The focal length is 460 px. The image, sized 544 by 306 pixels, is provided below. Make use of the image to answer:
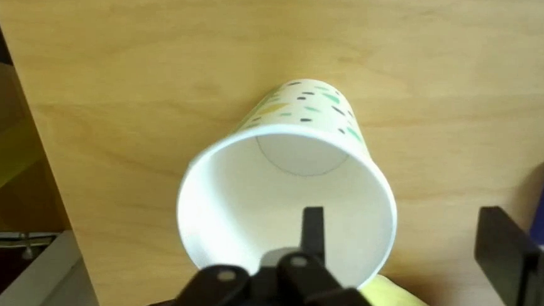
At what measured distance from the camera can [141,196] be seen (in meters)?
0.324

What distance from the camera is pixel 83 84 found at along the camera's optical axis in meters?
0.294

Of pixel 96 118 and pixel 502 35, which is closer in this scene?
pixel 502 35

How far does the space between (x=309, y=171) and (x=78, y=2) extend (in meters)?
0.162

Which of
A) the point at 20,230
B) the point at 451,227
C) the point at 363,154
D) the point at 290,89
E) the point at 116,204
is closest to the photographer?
the point at 363,154

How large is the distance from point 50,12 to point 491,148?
0.268 m

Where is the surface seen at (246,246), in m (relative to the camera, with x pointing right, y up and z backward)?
(-0.012, -0.045, -0.224)

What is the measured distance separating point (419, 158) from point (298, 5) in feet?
0.384

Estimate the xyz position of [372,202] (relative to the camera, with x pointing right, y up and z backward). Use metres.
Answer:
(0.046, -0.022, -0.205)

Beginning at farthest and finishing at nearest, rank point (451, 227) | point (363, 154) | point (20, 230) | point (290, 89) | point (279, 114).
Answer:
point (20, 230)
point (451, 227)
point (290, 89)
point (279, 114)
point (363, 154)

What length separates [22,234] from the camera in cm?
138.3

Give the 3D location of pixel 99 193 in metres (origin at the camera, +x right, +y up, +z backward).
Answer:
(-0.117, -0.028, -0.329)

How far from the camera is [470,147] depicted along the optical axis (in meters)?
0.273

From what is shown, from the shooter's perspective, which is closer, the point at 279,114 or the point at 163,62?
the point at 279,114

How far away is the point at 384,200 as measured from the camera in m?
0.179

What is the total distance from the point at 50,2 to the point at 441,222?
27.0cm

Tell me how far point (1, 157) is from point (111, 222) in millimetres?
497

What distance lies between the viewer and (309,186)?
11.35 inches

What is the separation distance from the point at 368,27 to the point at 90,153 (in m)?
0.194

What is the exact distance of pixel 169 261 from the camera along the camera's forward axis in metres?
0.347

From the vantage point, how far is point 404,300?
295mm

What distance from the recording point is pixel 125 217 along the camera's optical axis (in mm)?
335

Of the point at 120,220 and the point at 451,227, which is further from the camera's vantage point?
the point at 120,220
